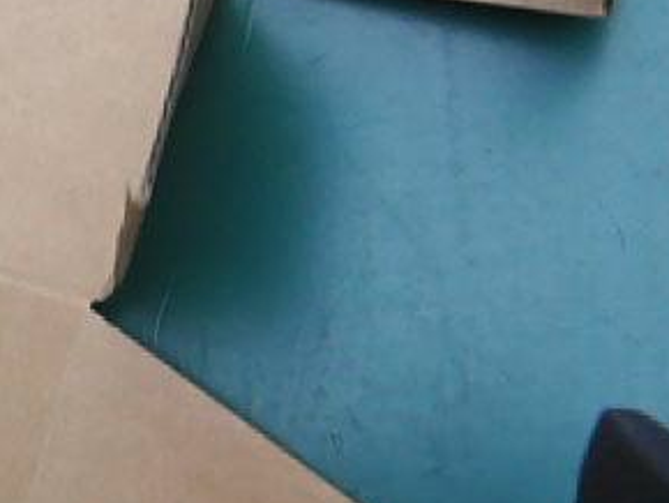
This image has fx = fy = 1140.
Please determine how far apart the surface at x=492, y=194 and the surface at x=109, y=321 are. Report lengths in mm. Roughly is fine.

103mm

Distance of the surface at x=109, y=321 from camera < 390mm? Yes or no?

Yes

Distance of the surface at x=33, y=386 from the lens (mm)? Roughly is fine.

293mm

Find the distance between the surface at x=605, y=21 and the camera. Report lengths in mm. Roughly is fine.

294mm

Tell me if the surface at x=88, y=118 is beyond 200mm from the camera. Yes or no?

Yes

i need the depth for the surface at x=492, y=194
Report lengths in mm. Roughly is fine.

289mm

